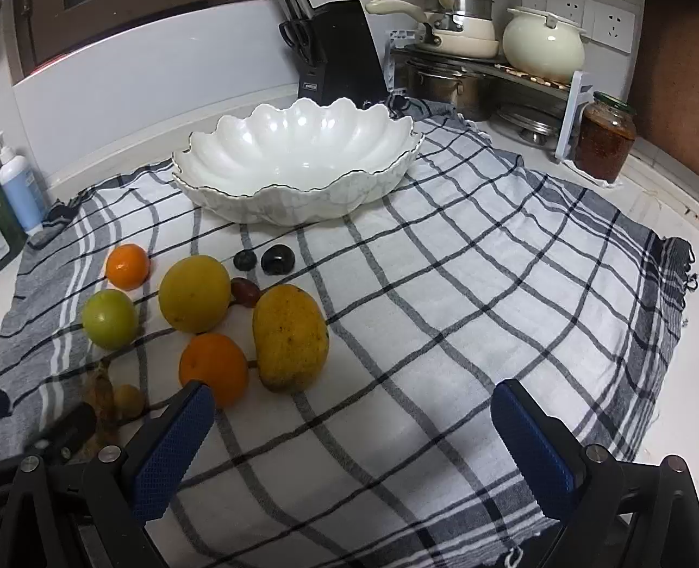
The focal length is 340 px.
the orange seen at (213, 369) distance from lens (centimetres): 18.1
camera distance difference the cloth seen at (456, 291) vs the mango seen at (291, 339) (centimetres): 6.9
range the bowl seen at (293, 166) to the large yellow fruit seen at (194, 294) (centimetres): 26.9
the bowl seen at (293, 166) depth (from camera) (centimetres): 42.2
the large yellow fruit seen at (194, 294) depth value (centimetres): 21.1
